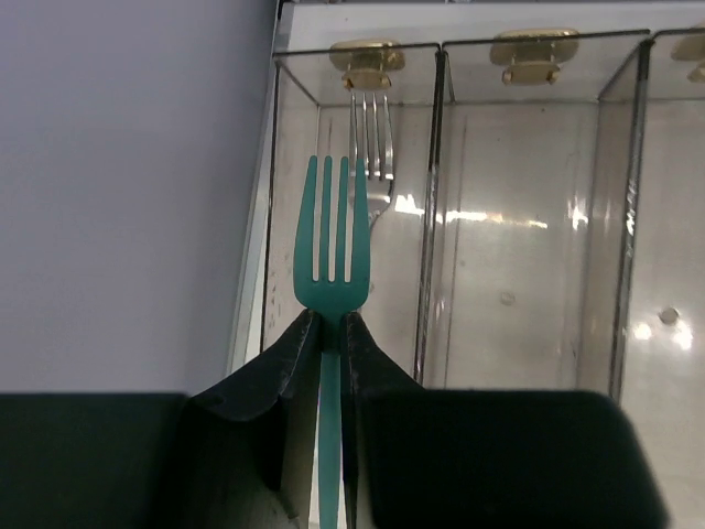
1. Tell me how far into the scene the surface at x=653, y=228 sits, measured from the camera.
Seen from the camera, the surface at x=653, y=228 lies at a depth of 8.5 inches.
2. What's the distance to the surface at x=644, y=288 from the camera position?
The distance from the camera to the surface at x=644, y=288 comes out to 8.5 inches.
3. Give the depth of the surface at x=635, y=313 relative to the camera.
Looking through the camera, the surface at x=635, y=313 is about 8.6 inches away.
